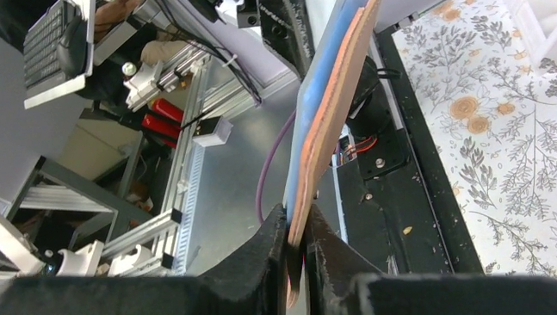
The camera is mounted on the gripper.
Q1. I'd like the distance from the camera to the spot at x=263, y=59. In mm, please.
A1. 863 millimeters

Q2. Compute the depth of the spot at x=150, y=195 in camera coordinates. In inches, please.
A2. 108.5 inches

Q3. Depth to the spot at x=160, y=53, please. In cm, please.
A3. 145.3 centimeters

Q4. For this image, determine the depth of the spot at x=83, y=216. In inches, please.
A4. 103.8 inches

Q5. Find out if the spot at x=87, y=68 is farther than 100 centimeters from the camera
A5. nope

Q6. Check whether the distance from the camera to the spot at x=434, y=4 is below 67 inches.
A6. yep

